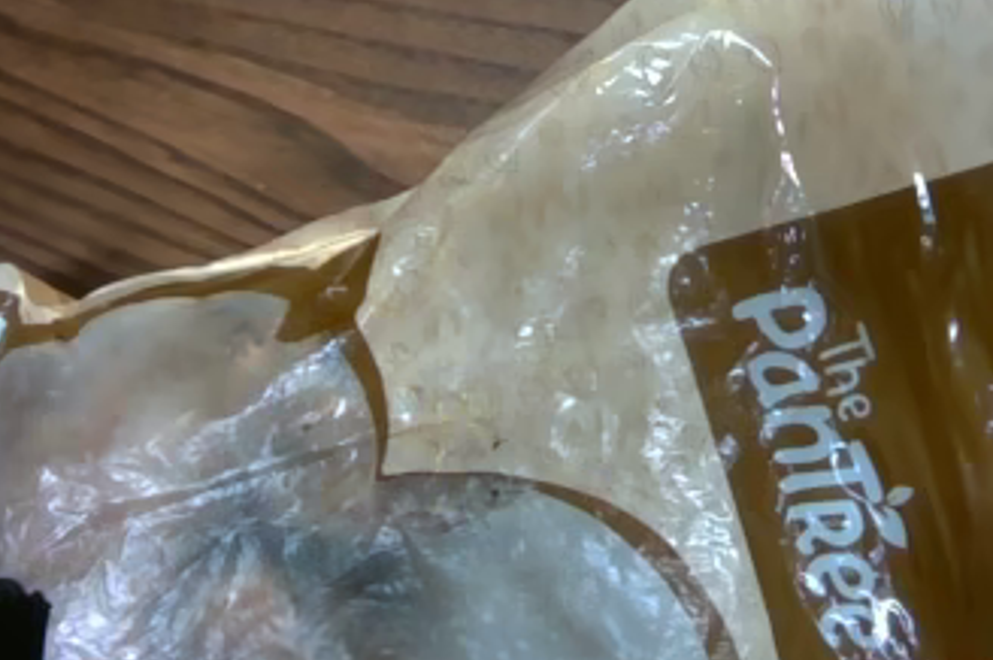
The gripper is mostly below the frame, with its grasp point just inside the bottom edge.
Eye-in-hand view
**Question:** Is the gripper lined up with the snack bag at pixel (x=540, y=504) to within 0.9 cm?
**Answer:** No

